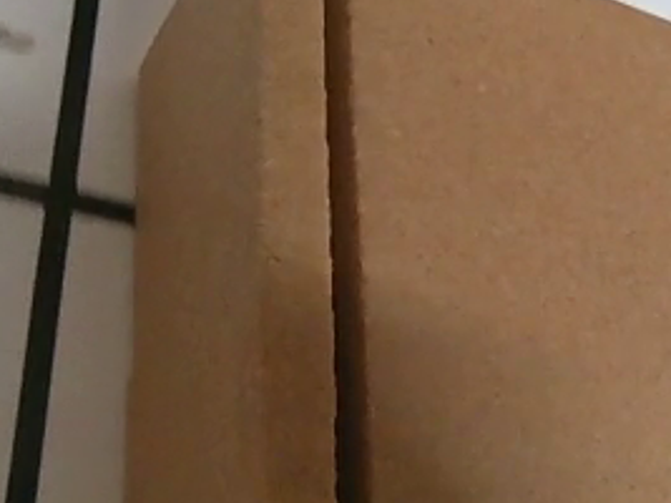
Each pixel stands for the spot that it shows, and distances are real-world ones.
The Euclidean distance from point <581, 91> to point <199, 46> measures 0.05 meters.
Point <574, 31> is at a depth of 0.14 meters.
From the viewpoint of this photo, point <199, 46> is 0.13 meters away.
The Euclidean distance from point <586, 328> to point <86, 348> measures 0.07 meters.
From the camera, point <581, 91> is more distant than point <468, 272> by 0.02 meters.
The distance from point <574, 31> to point <134, 423> is 0.08 meters.
From the lens, point <586, 328> is about 0.12 meters away.
